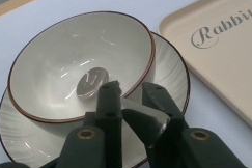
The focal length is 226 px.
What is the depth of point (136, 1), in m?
0.334
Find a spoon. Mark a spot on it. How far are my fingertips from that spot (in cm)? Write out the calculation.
Where the fingertips would meet: pixel (125, 97), depth ~ 10.8 cm
Spoon: pixel (95, 80), depth ~ 20.6 cm
Ahead = object depth - fingertip depth = 20.6 - 10.8 = 9.8 cm
Right of the fingertips ~ -2.2 cm
Down from the fingertips ~ -2.0 cm
Straight-line distance = sqrt(ahead**2 + right**2 + down**2) = sqrt(9.8**2 + (-2.2)**2 + (-2.0)**2) = 10.2 cm
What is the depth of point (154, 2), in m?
0.322
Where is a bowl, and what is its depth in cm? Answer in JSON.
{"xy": [51, 64], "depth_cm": 20.8}
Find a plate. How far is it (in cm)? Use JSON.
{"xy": [20, 133], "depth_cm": 20.7}
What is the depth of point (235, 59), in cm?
22.8
